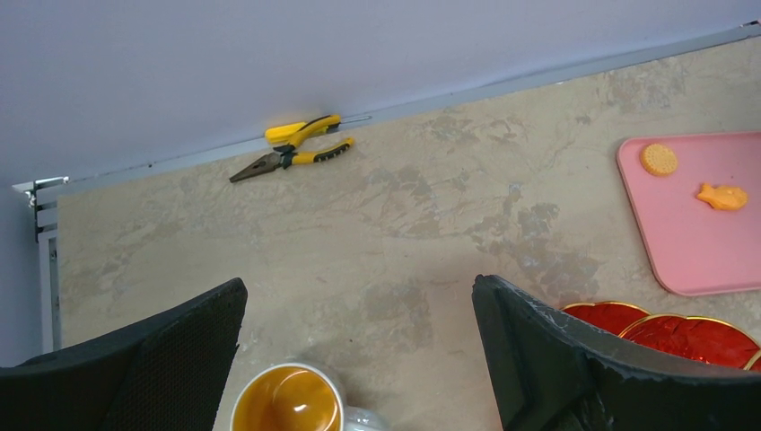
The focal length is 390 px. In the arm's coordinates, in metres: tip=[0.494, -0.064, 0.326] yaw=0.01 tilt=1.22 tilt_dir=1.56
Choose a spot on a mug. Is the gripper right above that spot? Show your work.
Mug: at (292, 400)
Going straight down, the gripper lands at: (361, 346)
Error right in the image ≈ -0.071 m
Error up in the image ≈ -0.054 m
Image right, in the arm's axes = (cos(yaw), sin(yaw)) = (cos(0.01), sin(0.01)) = (1.000, 0.010)
Image up, in the arm's axes = (-sin(yaw), cos(yaw)) = (-0.010, 1.000)
Move = error right × image right + error up × image up = -0.071 × (1.000, 0.010) + (-0.054) × (-0.010, 1.000) = (-0.070, -0.055) m
Goal = tip + move = (0.494, -0.064) + (-0.070, -0.055) = (0.424, -0.119) m
Length of the move = √((-0.070)² + (-0.055)²) = 0.089 m
Lined up (within 0.02 m)? 0.089 ≥ 0.02, so no
